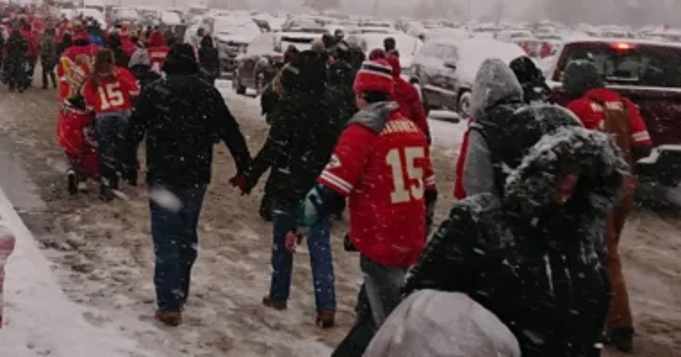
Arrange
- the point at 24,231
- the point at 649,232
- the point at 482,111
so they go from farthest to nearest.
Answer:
the point at 649,232
the point at 24,231
the point at 482,111

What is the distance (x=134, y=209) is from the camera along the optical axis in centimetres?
1156

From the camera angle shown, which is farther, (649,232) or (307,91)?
(649,232)

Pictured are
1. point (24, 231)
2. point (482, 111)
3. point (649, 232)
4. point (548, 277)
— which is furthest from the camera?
point (649, 232)

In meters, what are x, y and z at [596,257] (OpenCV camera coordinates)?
(0.69, 0.21, 2.89)

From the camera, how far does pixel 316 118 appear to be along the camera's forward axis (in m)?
7.54

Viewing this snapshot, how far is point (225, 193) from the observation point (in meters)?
12.8

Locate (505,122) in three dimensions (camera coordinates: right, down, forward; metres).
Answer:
(0.52, -0.18, 3.41)

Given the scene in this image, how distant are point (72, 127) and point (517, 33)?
65.0m

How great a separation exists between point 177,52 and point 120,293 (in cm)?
186

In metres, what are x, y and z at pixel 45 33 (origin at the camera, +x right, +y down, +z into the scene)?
(-7.79, -3.86, 29.12)

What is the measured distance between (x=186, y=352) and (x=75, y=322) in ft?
2.75

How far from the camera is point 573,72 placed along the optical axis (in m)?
7.65

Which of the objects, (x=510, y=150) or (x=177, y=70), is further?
(x=177, y=70)

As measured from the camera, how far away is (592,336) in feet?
9.42

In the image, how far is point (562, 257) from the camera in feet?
9.27

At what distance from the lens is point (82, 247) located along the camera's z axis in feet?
31.8

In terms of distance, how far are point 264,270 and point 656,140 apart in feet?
17.6

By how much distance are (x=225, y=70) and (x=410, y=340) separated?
1281 inches

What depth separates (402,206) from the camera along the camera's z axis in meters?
5.74

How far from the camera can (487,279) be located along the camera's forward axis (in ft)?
9.23

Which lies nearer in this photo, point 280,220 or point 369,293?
point 369,293

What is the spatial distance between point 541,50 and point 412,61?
69.7 ft
